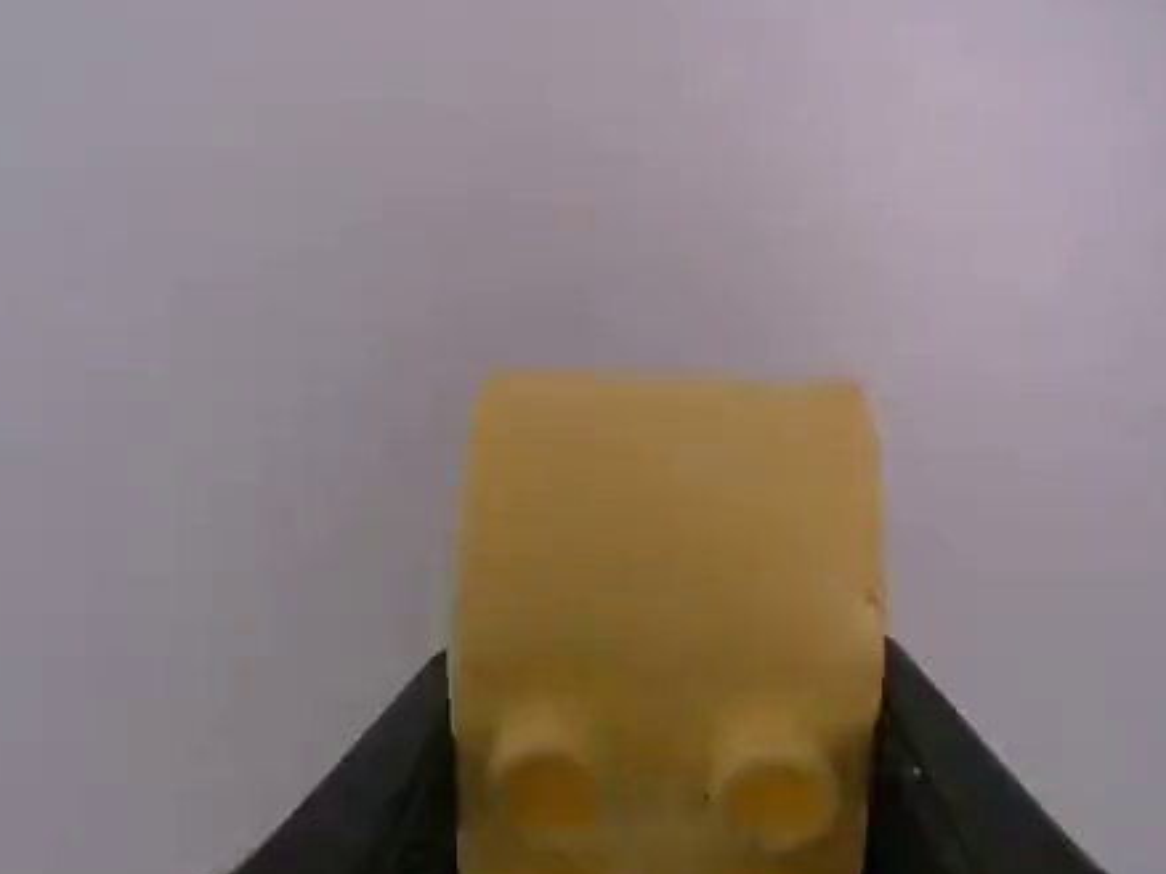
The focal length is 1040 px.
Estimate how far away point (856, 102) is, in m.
0.222
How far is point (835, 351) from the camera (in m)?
0.229
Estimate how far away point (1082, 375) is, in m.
0.225
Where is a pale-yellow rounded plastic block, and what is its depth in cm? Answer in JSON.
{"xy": [670, 646], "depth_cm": 7.7}
